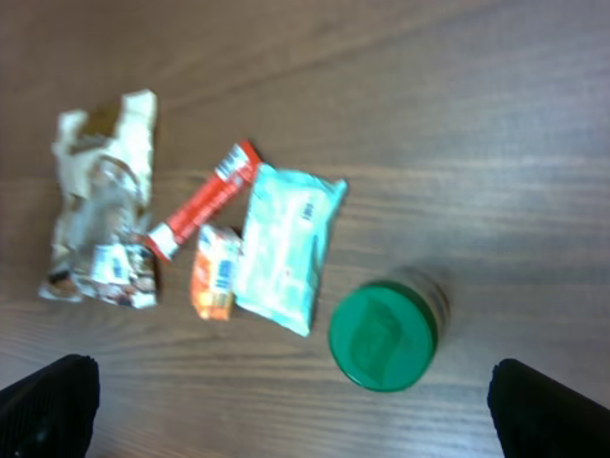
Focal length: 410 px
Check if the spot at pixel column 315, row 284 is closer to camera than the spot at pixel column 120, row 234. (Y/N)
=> Y
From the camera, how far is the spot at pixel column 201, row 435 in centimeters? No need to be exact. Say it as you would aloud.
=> Forty-two centimetres
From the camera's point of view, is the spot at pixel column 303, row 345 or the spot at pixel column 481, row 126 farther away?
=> The spot at pixel column 303, row 345
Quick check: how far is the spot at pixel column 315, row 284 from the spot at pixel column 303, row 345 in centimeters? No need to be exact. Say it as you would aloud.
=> Six centimetres
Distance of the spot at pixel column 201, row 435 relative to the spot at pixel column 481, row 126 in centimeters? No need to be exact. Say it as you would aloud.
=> Thirty-nine centimetres
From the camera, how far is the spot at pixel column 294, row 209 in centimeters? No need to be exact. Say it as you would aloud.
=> Thirty-five centimetres
